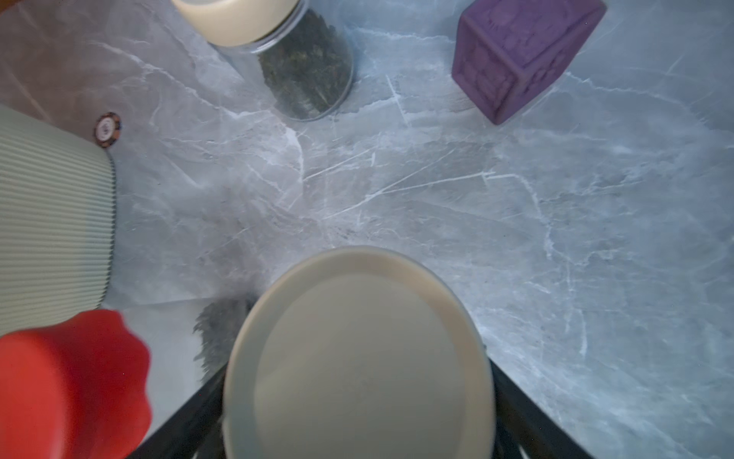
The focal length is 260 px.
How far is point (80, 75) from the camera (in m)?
0.332
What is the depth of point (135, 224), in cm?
27.8
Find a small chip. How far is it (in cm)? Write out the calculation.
Location: (107, 128)
Edges: (104, 148), (110, 112)
Size in the image = √((110 - 104)² + (148 - 112)²) = 36 px
Physical size ≈ 4.1 cm
Distance from the camera = focal length × physical size / size in the image = 260 × 4.1 / 36 = 29.6 cm
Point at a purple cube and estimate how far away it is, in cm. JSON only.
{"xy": [525, 55], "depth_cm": 14.8}
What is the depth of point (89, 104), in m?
0.321
